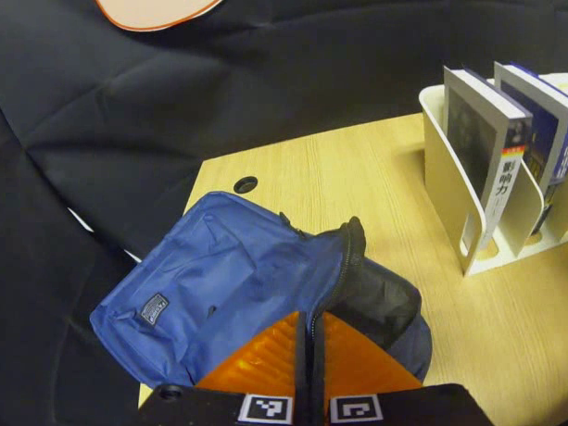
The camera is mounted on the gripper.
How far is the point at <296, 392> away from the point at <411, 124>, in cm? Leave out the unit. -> 69.2
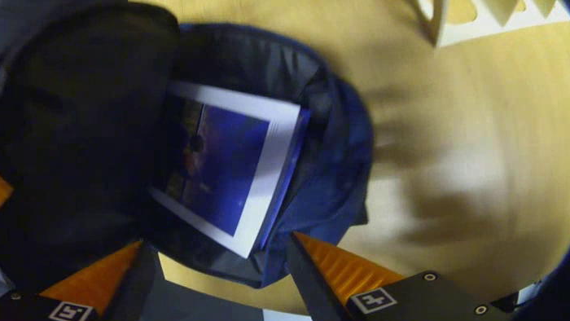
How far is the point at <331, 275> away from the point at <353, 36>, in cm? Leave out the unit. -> 24.7
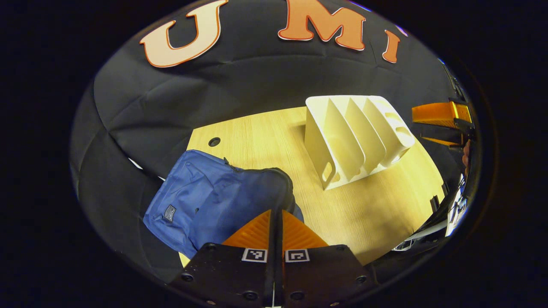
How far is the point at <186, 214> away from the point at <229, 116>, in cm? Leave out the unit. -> 51.5
